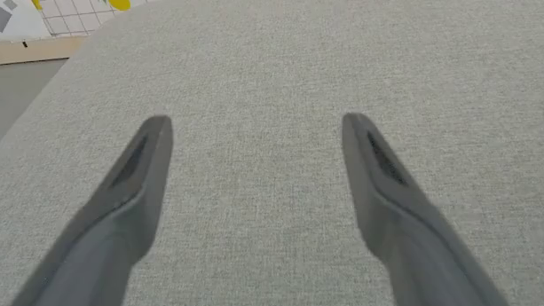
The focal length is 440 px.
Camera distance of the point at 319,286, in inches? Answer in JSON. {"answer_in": 8.4}
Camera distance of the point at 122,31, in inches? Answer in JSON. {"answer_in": 17.9}
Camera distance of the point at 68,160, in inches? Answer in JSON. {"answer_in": 12.1}
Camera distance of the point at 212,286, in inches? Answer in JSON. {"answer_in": 8.7}
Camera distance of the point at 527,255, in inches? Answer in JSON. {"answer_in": 8.1}
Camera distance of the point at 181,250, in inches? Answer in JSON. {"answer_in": 9.4}
